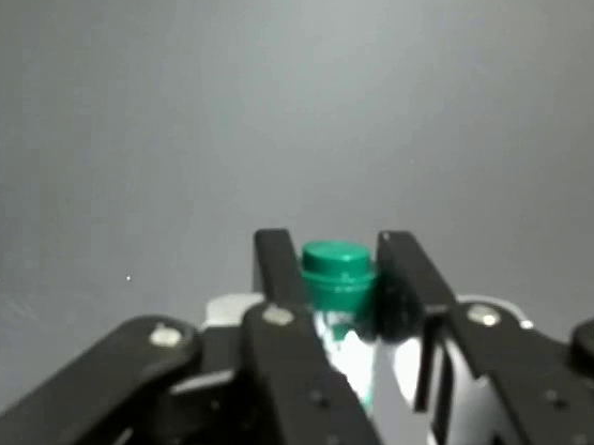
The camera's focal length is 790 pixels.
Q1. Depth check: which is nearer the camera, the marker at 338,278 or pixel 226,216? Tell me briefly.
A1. The marker at 338,278, it seems.

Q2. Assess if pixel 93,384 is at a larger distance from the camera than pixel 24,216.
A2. No

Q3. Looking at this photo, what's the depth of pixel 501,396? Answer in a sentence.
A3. It's roughly 104 millimeters from the lens.

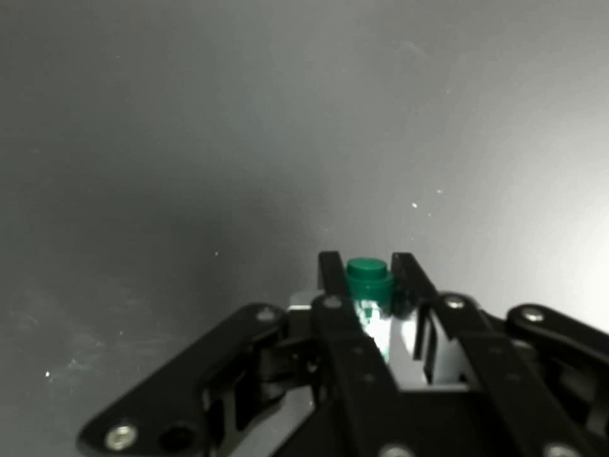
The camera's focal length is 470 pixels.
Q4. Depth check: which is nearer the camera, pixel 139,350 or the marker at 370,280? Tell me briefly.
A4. The marker at 370,280, it seems.

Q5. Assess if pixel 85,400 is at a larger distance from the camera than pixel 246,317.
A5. Yes

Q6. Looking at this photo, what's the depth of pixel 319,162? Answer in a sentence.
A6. It's roughly 217 millimeters from the lens.

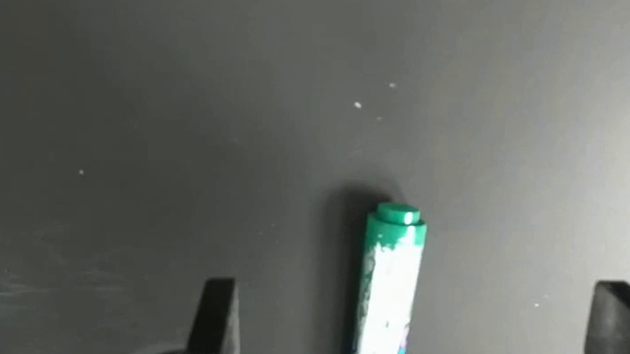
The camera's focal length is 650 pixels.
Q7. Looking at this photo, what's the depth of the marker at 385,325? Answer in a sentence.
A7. It's roughly 220 millimeters from the lens.

